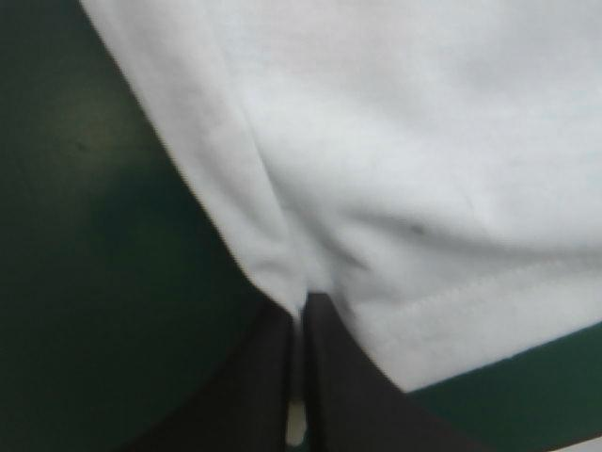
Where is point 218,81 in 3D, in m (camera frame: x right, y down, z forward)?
(-0.016, -0.024, 0.094)

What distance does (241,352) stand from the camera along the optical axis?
0.282 ft

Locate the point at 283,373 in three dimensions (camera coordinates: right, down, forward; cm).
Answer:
(-0.2, 3.0, 8.3)

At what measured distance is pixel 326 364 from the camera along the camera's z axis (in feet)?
0.270

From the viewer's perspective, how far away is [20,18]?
0.089 meters

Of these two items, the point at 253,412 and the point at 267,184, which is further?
the point at 267,184

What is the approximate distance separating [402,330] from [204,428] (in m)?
0.064

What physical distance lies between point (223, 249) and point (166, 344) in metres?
0.032

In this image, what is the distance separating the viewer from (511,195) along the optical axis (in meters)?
0.105

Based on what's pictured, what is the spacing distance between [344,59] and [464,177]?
0.122 feet

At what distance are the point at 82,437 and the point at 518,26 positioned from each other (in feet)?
0.488

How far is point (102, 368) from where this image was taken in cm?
12.3

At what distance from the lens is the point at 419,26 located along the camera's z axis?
94mm

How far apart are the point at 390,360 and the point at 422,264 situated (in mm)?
26

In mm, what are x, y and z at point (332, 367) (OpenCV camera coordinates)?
(6, 29, 81)

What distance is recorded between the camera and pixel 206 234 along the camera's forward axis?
0.354 feet

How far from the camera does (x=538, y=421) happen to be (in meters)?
0.132

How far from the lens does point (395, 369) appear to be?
116mm

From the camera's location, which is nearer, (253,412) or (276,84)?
(253,412)

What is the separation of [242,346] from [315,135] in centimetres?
4.5
